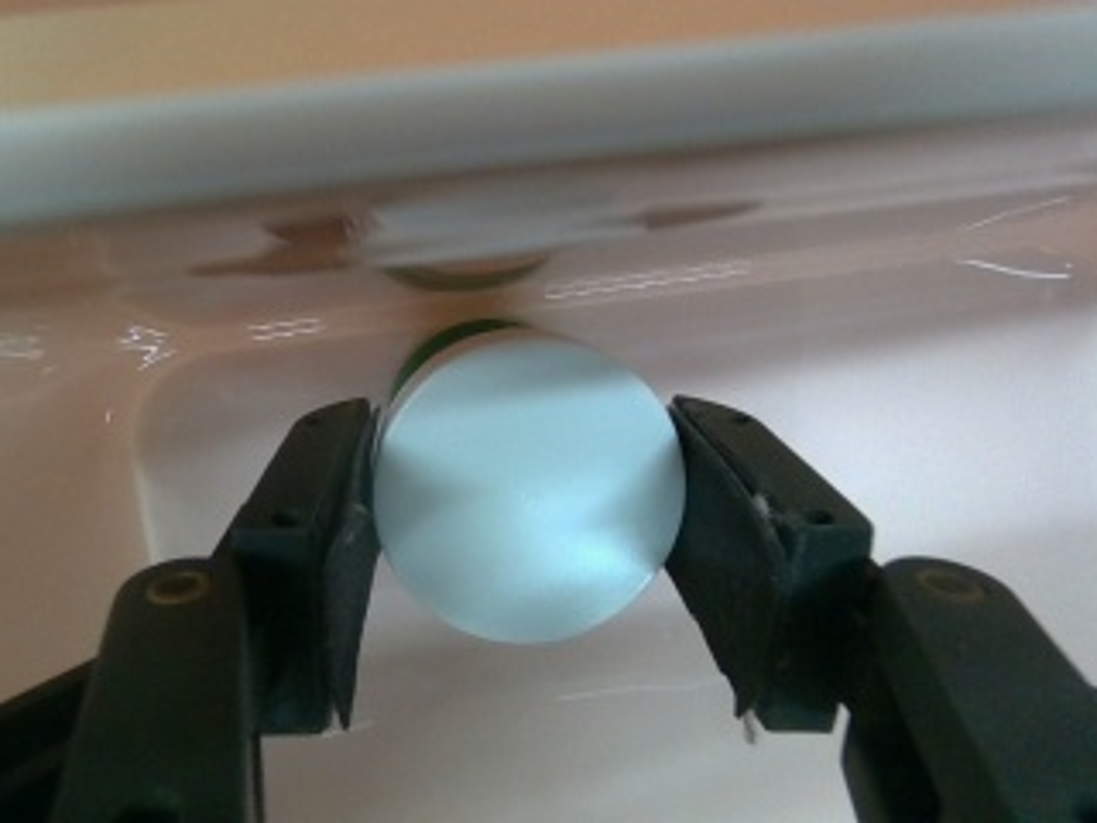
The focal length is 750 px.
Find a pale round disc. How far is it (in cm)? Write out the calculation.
Location: (526, 464)
Endpoints: (381, 440), (673, 538)
Apparent span = sqrt((673 - 381)^2 + (538 - 440)^2) = 308 px
Physical span: about 3.9 cm
Depth = focal length * physical span / apparent span = 750 * 3.9 / 308 = 9.5 cm
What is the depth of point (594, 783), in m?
0.16
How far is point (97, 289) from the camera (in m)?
0.14
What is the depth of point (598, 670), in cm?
15.7
